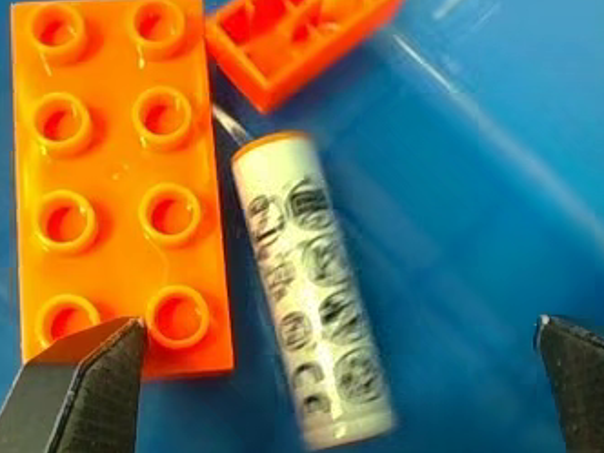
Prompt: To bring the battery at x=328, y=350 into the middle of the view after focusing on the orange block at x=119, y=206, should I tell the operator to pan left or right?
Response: right

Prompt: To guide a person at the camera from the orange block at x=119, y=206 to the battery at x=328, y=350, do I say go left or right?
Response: right

